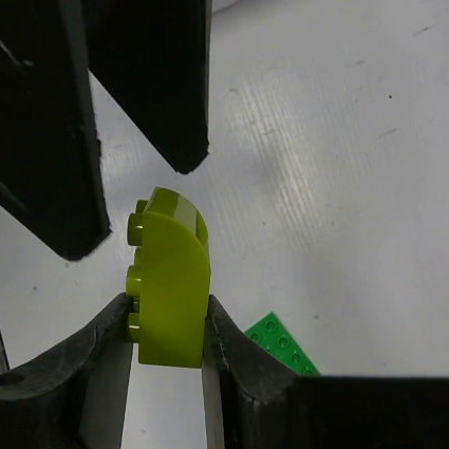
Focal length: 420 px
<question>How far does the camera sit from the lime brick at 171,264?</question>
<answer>11.5 cm</answer>
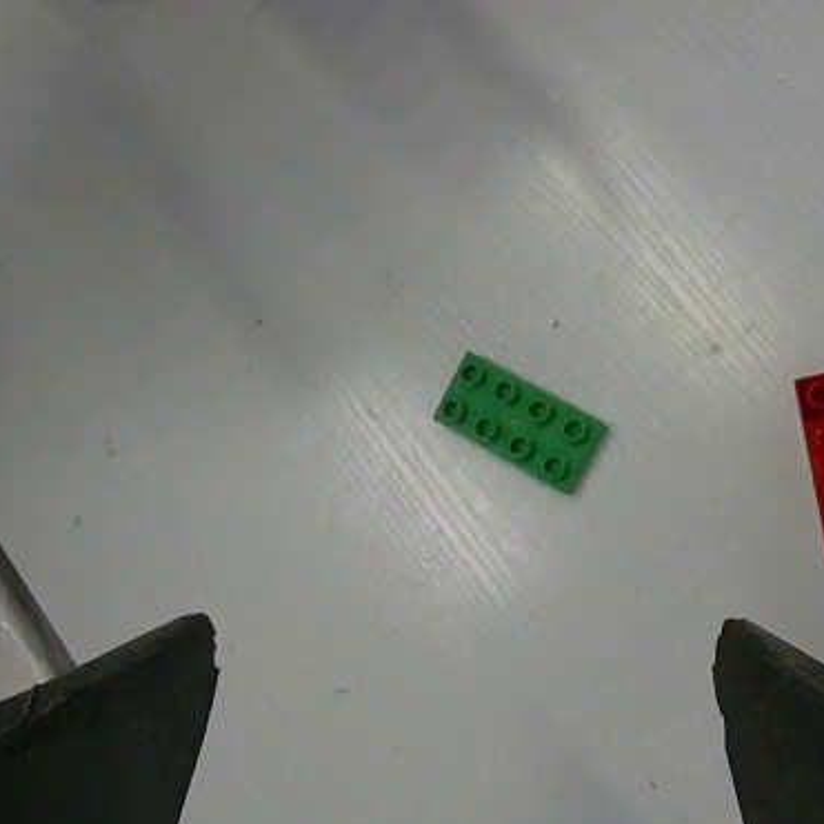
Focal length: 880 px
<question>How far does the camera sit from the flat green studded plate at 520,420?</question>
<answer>34.5 cm</answer>
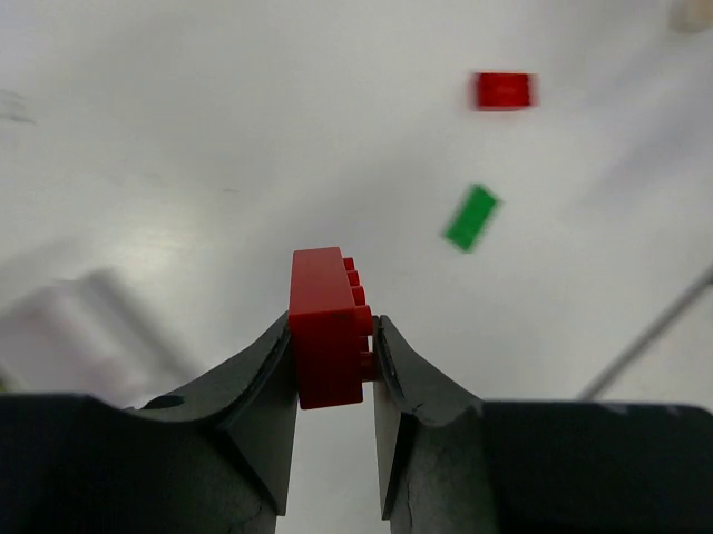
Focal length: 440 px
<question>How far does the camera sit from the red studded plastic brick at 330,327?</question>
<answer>12.5 cm</answer>
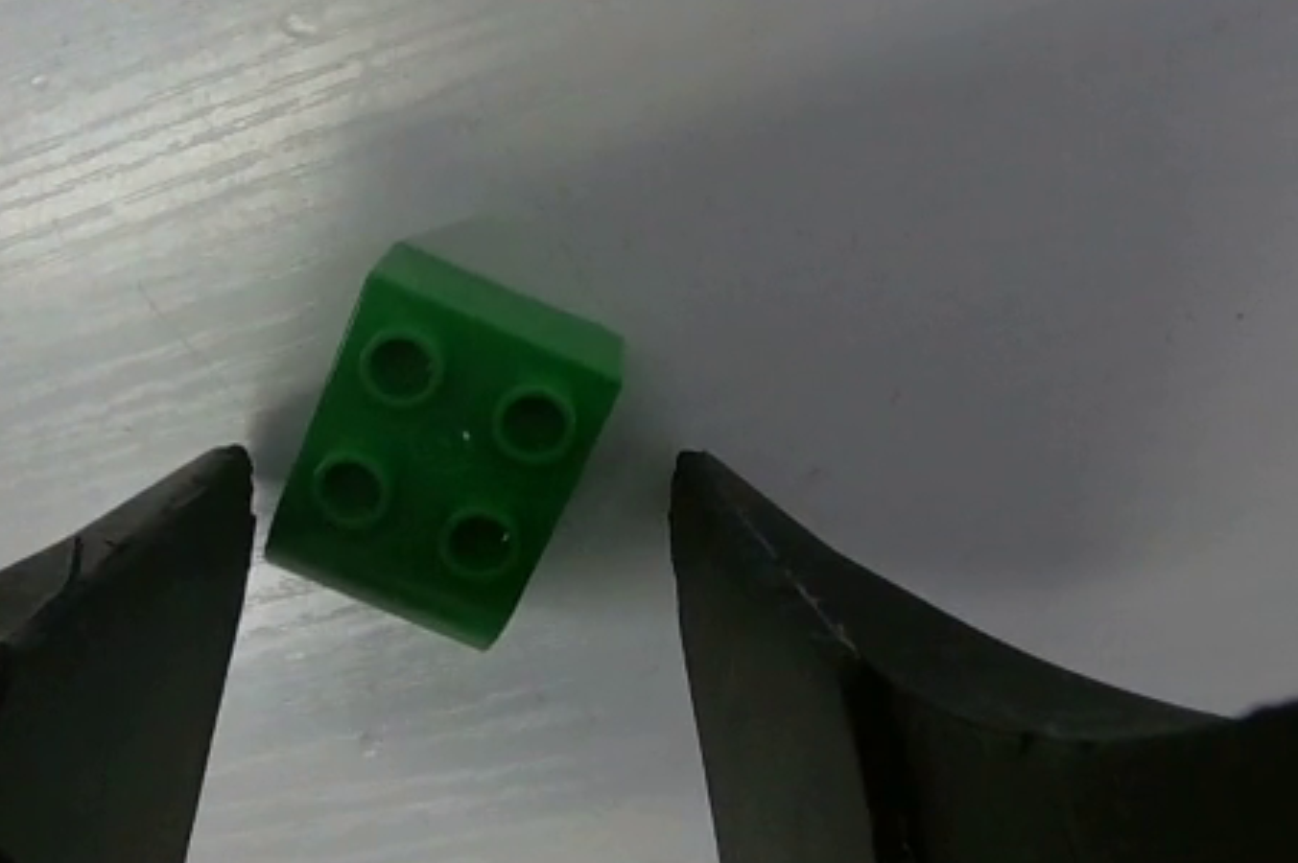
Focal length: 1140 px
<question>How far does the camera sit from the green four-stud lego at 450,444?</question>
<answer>13.0 cm</answer>
